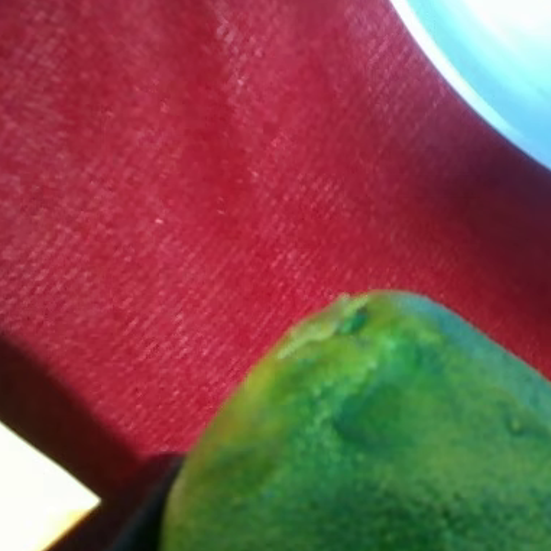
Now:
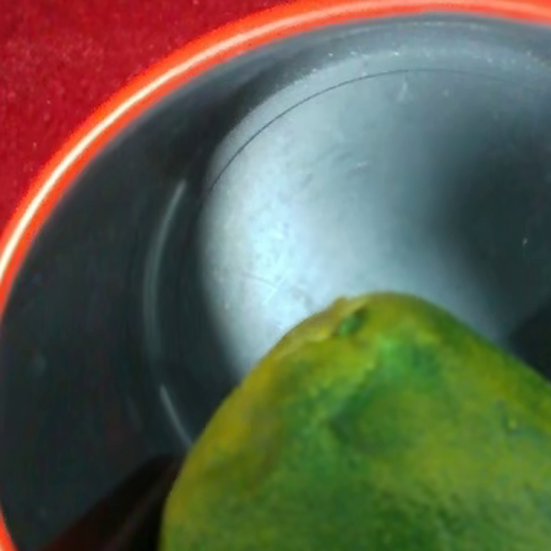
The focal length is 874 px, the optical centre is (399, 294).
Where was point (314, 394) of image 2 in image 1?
moved
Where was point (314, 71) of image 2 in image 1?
out of view
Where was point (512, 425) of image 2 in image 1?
moved
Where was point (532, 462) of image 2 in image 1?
moved
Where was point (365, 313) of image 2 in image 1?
moved
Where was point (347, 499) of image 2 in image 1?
moved
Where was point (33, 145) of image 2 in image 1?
out of view
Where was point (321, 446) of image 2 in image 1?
moved
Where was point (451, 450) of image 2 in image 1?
moved
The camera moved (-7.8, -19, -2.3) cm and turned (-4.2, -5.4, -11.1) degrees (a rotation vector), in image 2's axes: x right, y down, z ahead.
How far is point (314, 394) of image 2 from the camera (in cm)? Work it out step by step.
Match in image 1: it moved, so can't triangulate
Estimated depth ≈ 9.0 cm
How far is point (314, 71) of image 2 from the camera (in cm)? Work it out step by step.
Match in image 1: out of view, so can't triangulate
Estimated depth ≈ 18.1 cm
